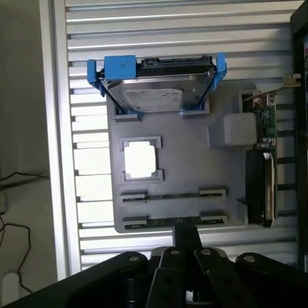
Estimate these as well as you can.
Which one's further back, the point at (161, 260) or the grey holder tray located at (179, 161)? Measured from the camera, the farther of the point at (161, 260) and the grey holder tray located at (179, 161) is the grey holder tray located at (179, 161).
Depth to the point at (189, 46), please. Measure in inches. Seen from the camera, the point at (189, 46) lies at a depth of 14.6 in.
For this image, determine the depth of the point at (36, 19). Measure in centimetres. The point at (36, 19) is at a depth of 122.6 cm.
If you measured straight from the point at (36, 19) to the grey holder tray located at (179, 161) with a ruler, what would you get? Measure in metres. Straight-line distance, the point at (36, 19) to the grey holder tray located at (179, 161): 1.235 m.
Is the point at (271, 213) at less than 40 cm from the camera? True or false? True.
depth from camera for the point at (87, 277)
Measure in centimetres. The distance from the camera to the point at (87, 277) is 8.8 cm.
